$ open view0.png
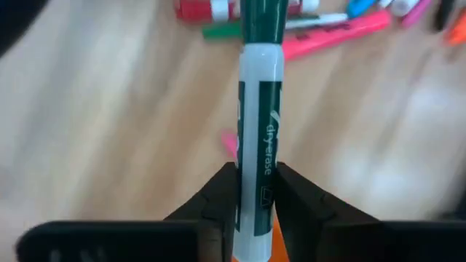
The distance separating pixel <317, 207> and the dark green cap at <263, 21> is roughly 6.2 centimeters.
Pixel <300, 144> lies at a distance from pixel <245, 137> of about 16.7 centimeters.
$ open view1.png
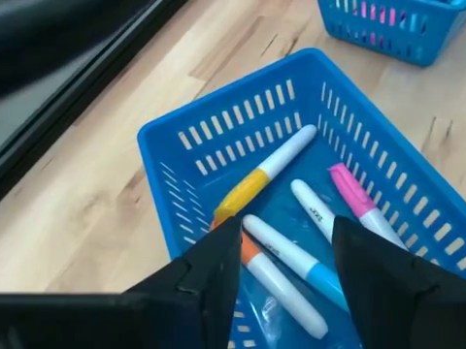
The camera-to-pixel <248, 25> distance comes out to 29.6 centimeters.
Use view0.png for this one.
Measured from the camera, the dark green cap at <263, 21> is 8.0 centimeters away.
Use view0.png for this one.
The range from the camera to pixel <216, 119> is 21.6 centimeters.
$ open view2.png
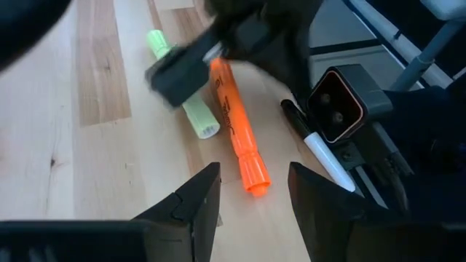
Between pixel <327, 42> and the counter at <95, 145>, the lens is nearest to the counter at <95, 145>.
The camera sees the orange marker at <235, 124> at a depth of 17.8 centimeters.
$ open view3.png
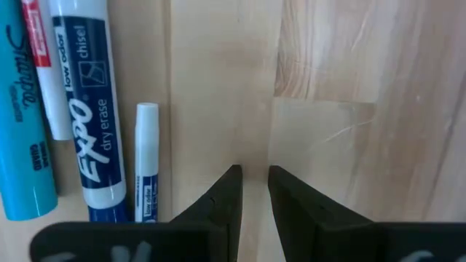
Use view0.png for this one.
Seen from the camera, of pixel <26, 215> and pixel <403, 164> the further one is pixel <403, 164>.
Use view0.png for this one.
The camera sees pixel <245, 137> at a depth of 8.9 centimeters.
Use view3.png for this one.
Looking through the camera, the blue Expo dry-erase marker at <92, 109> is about 8.5 centimeters away.
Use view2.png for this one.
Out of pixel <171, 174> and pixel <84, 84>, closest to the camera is pixel <171, 174>.
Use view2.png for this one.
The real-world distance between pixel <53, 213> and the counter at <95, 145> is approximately 4.9 centimeters.
